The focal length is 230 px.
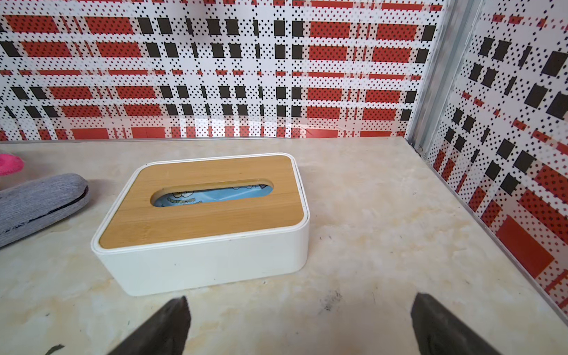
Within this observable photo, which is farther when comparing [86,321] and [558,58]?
[558,58]

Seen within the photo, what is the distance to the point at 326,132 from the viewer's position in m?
0.503

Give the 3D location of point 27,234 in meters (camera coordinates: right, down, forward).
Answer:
(-0.285, 0.060, 0.277)

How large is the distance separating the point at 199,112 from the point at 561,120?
55.0cm

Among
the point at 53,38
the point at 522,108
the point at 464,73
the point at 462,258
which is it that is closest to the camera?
the point at 462,258

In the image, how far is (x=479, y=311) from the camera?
0.656 ft

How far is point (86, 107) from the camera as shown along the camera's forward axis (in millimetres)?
486

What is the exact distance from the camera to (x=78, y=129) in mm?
510

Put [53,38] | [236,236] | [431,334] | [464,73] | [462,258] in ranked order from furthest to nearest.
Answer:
[53,38], [464,73], [462,258], [236,236], [431,334]

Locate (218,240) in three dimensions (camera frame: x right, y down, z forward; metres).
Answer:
(-0.054, 0.049, 0.198)

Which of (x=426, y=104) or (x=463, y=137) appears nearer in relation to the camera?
(x=463, y=137)

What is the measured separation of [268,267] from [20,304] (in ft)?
0.736

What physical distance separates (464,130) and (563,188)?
16.5cm

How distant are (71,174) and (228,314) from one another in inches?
10.56

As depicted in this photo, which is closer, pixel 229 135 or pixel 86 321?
pixel 86 321

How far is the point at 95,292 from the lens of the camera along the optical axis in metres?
0.230

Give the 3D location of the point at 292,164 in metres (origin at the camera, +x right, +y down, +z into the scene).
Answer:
(0.011, -0.015, 0.281)

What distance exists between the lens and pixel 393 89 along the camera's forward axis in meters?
0.453

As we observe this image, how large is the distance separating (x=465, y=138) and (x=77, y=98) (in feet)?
2.339

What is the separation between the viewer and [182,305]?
0.312 ft

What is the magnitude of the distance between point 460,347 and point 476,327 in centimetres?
18.5

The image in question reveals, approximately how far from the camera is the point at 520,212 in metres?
0.290

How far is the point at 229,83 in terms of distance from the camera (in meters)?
0.464
